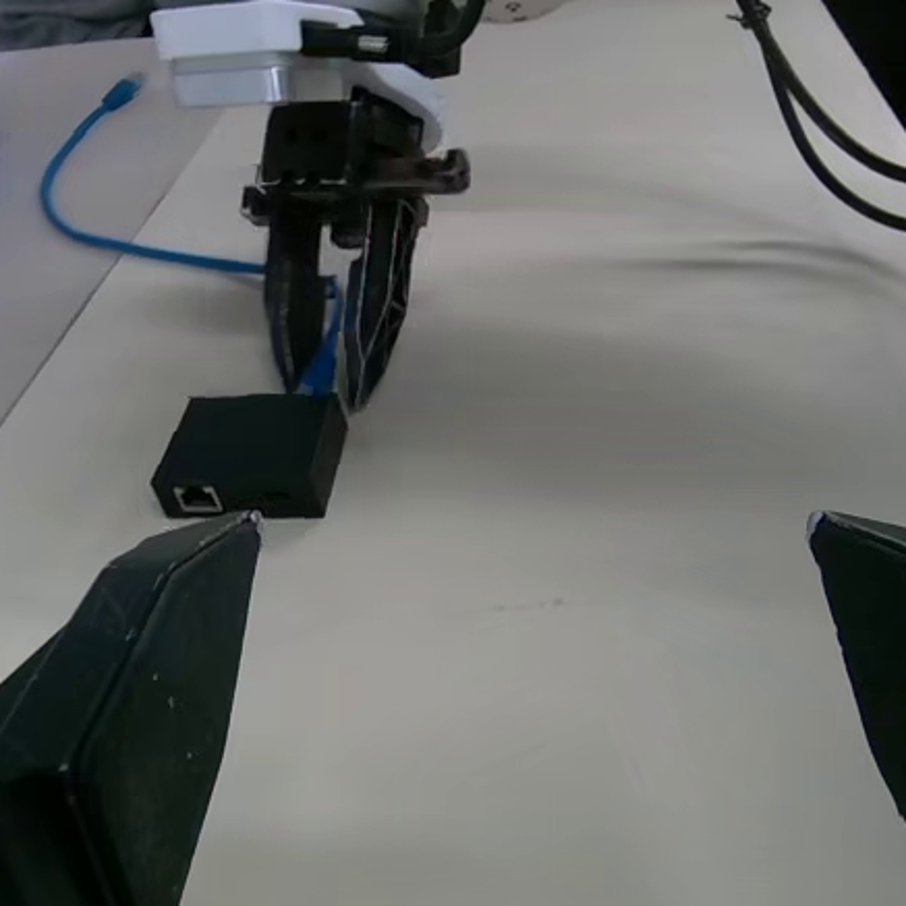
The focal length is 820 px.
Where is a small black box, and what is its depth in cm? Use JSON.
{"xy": [260, 455], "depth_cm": 26.3}
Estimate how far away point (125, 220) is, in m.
0.43
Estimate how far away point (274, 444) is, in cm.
26.5
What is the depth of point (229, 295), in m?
0.37
